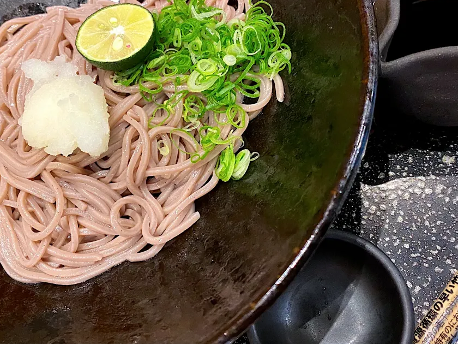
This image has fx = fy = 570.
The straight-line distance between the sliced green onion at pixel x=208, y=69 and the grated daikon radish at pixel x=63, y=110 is 2.7 in.
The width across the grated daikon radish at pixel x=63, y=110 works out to 1.7 in.
